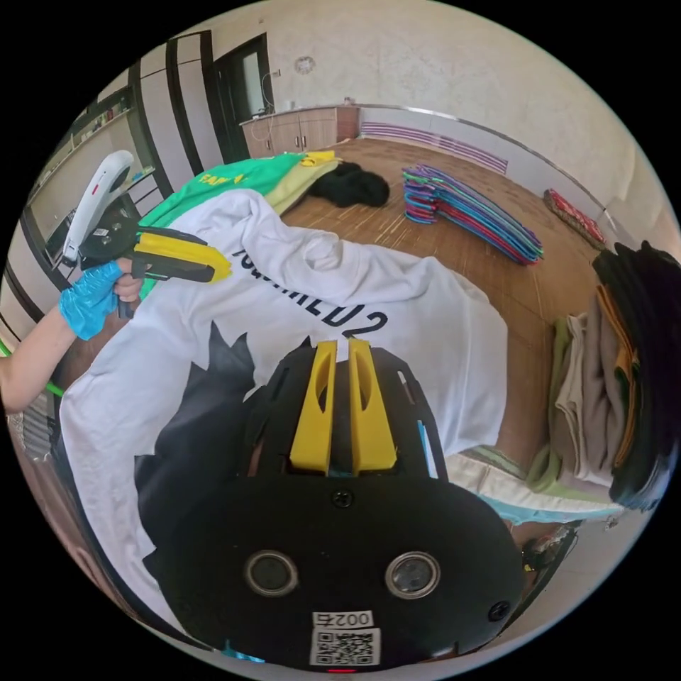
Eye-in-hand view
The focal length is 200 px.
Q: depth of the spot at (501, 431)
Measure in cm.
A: Maybe 21.6 cm.
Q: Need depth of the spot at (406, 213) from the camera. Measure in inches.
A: The depth is 18.1 in.
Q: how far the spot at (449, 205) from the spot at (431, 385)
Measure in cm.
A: About 52.2 cm, straight-line.
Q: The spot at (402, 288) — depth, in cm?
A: Estimated at 29.4 cm.
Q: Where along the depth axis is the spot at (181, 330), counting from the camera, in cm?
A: Around 27.0 cm.
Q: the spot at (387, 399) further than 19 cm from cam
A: Nope.
